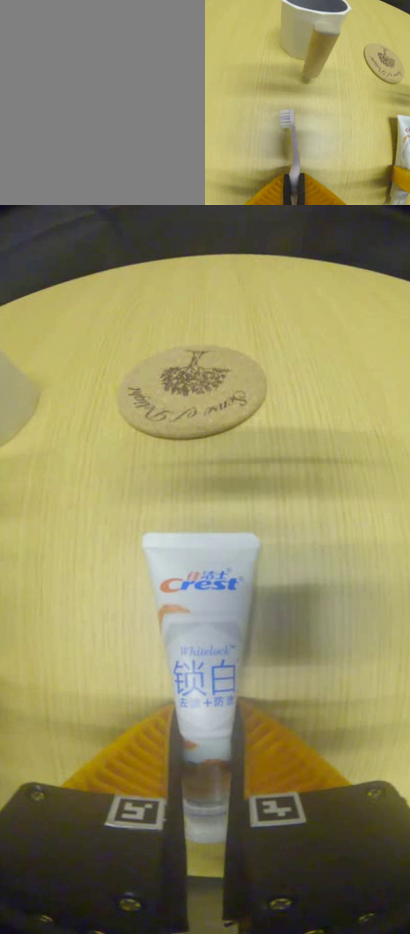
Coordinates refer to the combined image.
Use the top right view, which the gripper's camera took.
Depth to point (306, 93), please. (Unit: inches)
7.2 inches

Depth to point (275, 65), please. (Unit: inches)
7.4 inches

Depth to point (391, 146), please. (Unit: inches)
7.1 inches

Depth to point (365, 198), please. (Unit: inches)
5.9 inches

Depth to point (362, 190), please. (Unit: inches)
6.1 inches

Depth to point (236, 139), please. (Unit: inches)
5.9 inches

